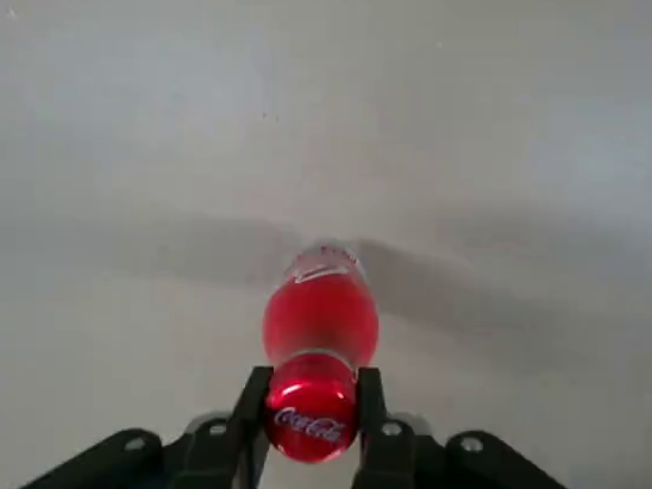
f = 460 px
what is distance of point column 267, row 481 to the camera
A. 0.414 meters
B. 0.182 meters
C. 0.274 meters
D. 0.625 meters
Answer: A
Is it the case that point column 274, row 305 is closer to the camera than point column 313, row 165?
A. No
B. Yes
Answer: B
Which of these is closer to the viewer: point column 190, row 82 or point column 396, row 477?
A. point column 396, row 477
B. point column 190, row 82
Answer: A
From the camera, how far is point column 146, row 183?
A. 0.523 meters
B. 0.369 meters
Answer: B
how far away is point column 494, row 112 from the camera in this shot
A. 0.648 meters
B. 0.341 meters
C. 1.234 meters
Answer: B
